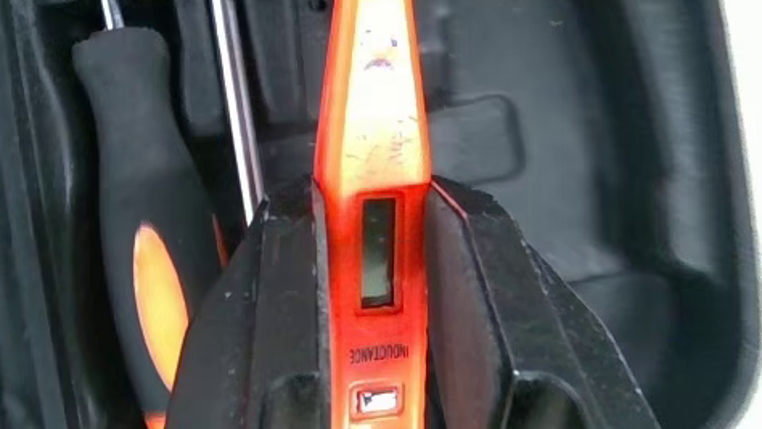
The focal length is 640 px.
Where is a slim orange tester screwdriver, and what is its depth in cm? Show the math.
Position in the image: (372, 137)
Edge pixels: (316, 152), (428, 147)
Apparent size = sqrt((428 - 316)^2 + (152 - 147)^2) = 112 px
Actual size ≈ 1.6 cm
Distance = focal length * actual size / apparent size = 640 * 1.6 / 112 = 9.1 cm
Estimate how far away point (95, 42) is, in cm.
12.2
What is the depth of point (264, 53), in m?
0.13
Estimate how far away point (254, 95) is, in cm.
12.8
